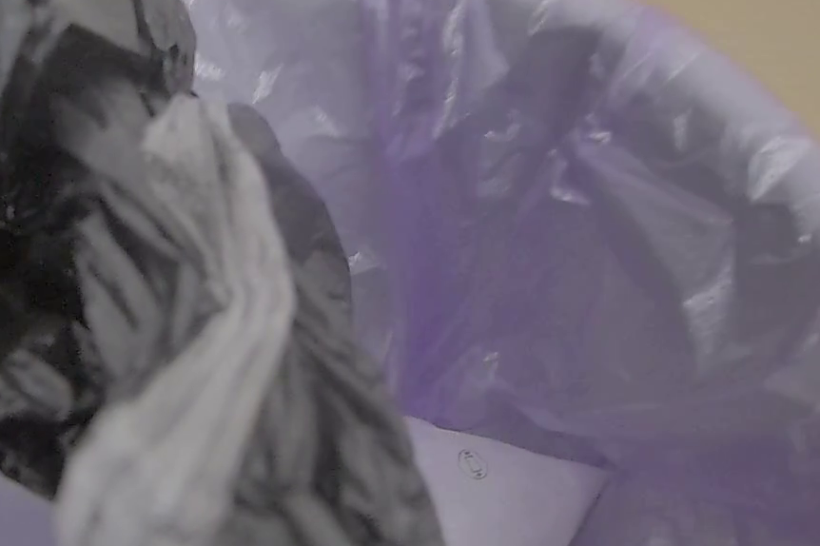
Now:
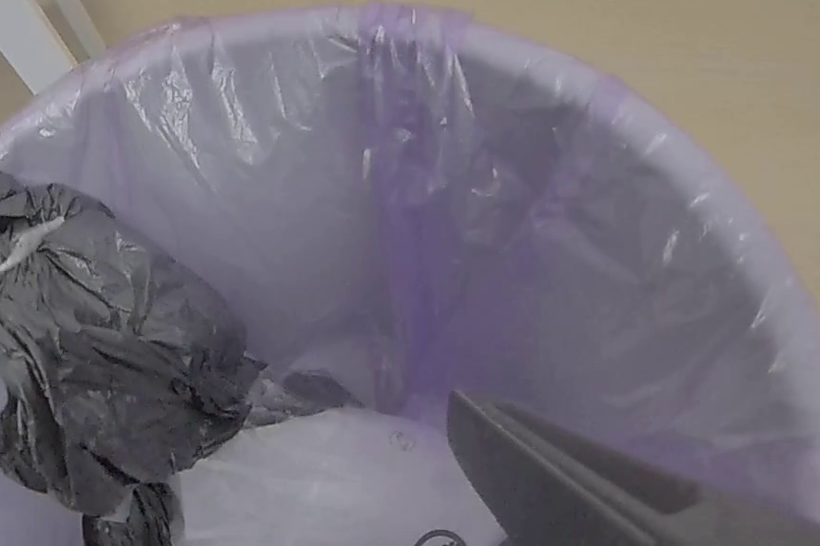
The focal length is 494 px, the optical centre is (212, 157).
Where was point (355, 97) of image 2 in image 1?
[356, 38]
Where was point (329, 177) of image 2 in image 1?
[332, 130]
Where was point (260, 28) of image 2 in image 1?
out of view
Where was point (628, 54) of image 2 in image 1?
hidden
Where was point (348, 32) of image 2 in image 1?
out of view
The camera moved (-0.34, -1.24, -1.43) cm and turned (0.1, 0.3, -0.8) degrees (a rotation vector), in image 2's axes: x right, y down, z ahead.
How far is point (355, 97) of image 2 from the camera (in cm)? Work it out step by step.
In image 1: (356, 38)
Lens distortion: small
With the camera's turn undone = (356, 38) rotated by (-0.1, -0.3, 0.8) degrees = (355, 41)
Disparity in y = 41 - 97 = -56 px
Pixels from centre = 41 - 157 = -116 px
Depth = (focal length × move down - pixels from centre × move ahead) / disparity = (494 × (-1.24) - (-116) × (-1.43)) / (-56) = (-612.56 - 165.88) / (-56) = -778.44 / (-56) = 13.9 cm
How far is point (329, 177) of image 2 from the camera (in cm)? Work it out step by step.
In image 1: (332, 130)
Lens distortion: small
With the camera's turn undone = (332, 130) rotated by (-0.1, -0.3, 0.8) degrees = (330, 133)
Disparity in y = 133 - 177 = -44 px
Pixels from centre = 133 - 157 = -24 px
Depth = (focal length × move down - pixels from centre × move ahead) / disparity = (494 × (-1.24) - (-24) × (-1.43)) / (-44) = (-612.56 - 34.32) / (-44) = -646.88 / (-44) = 14.7 cm
